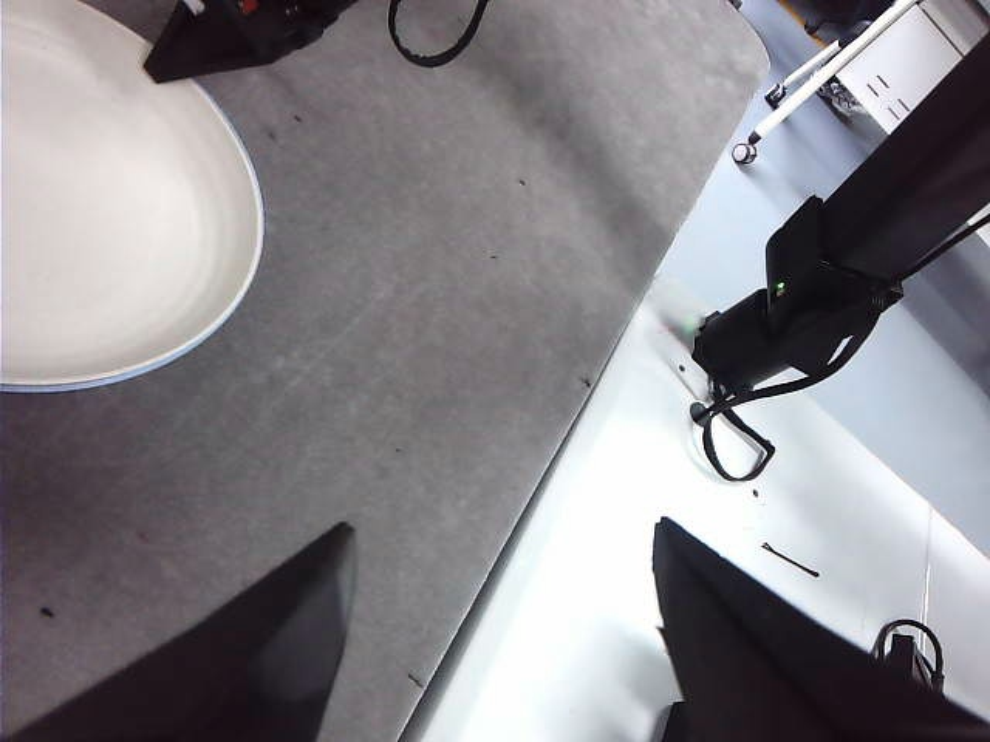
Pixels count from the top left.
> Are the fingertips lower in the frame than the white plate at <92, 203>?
yes
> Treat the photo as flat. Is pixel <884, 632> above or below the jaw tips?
below
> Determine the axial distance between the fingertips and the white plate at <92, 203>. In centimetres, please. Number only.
23.0
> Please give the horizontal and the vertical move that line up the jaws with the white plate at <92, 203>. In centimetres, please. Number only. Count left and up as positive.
+19.4, +3.0
